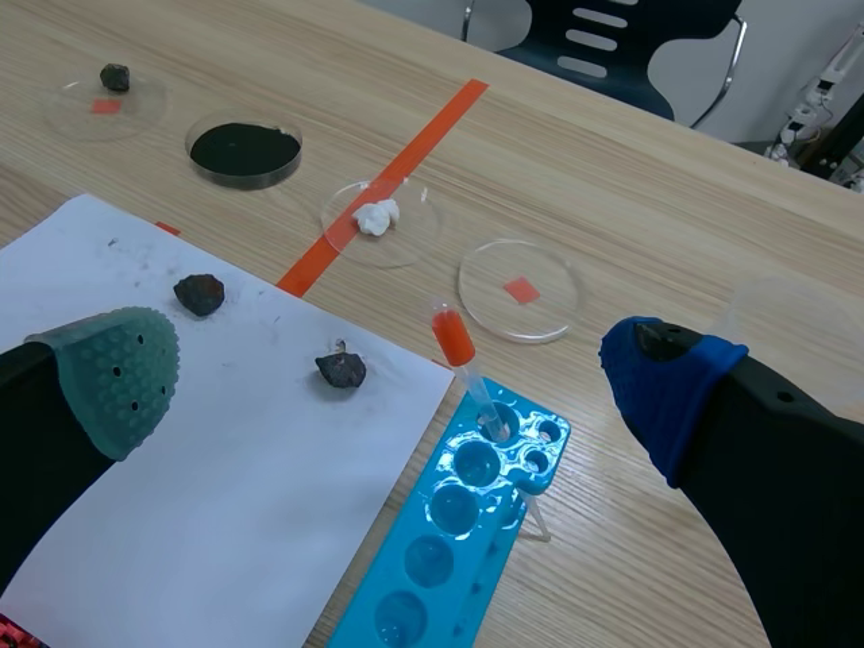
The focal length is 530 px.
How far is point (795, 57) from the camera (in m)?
1.545
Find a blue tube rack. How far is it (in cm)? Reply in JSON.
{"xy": [424, 593], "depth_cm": 20.2}
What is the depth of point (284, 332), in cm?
33.3
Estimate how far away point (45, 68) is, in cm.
45.2
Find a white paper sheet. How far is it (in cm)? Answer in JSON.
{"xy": [213, 540], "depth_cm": 25.8}
